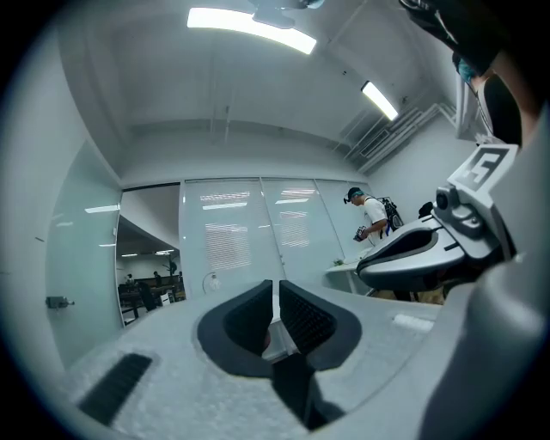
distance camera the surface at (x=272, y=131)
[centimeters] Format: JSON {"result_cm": 218.4}
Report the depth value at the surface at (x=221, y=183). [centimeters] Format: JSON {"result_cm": 161.2}
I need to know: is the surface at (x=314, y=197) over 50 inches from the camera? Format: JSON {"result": true}
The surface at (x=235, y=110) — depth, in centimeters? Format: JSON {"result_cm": 158.6}
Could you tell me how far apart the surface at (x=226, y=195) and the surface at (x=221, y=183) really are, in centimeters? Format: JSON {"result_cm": 19.7}
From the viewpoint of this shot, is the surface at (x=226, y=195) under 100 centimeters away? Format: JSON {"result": false}
